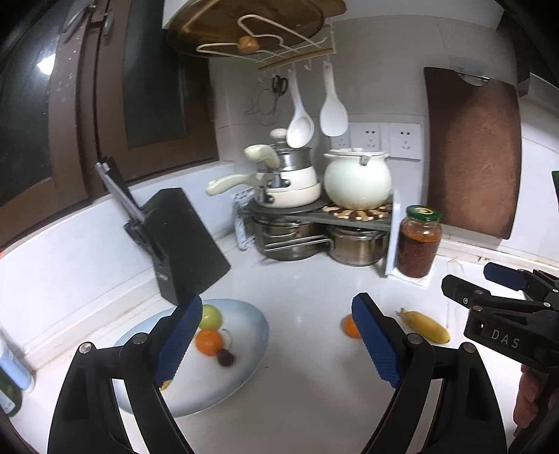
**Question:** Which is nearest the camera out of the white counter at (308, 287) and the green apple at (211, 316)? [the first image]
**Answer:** From the camera's viewpoint, the closer of the white counter at (308, 287) and the green apple at (211, 316) is the green apple.

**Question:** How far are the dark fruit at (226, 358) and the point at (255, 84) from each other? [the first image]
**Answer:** A straight line from the dark fruit at (226, 358) to the point at (255, 84) would be 66.7 cm long.

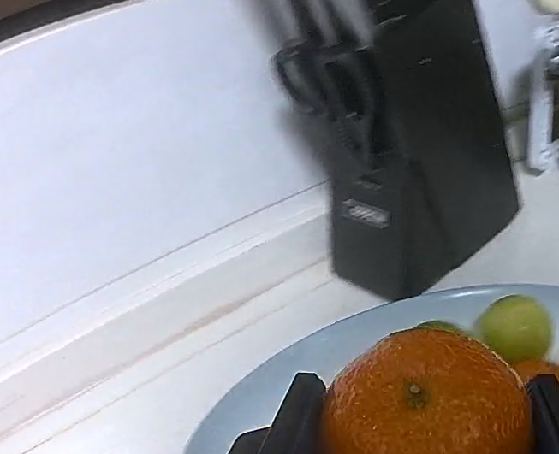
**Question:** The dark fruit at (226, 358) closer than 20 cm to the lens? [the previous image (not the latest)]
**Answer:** No

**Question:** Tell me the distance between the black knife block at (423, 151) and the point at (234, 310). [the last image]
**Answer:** The Euclidean distance from the black knife block at (423, 151) to the point at (234, 310) measures 20.0 cm.

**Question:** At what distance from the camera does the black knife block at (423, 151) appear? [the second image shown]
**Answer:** From where the picture was taken, the black knife block at (423, 151) is about 34.0 cm away.

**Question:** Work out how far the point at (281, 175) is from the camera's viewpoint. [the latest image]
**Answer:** The distance from the camera to the point at (281, 175) is 43.5 cm.

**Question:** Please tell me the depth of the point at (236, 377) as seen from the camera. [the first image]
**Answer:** Looking through the camera, the point at (236, 377) is about 25.2 cm away.

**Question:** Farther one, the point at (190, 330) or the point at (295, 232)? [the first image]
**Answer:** Of the point at (190, 330) and the point at (295, 232), the more distant from the viewpoint is the point at (295, 232).

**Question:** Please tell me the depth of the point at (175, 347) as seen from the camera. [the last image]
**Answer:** The point at (175, 347) has a depth from the camera of 40.7 cm.

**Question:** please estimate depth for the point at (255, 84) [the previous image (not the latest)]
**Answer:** The camera depth at the point at (255, 84) is 51.1 cm.

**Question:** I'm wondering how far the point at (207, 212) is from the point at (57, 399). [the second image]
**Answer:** The distance of the point at (57, 399) from the point at (207, 212) is about 19.1 cm.

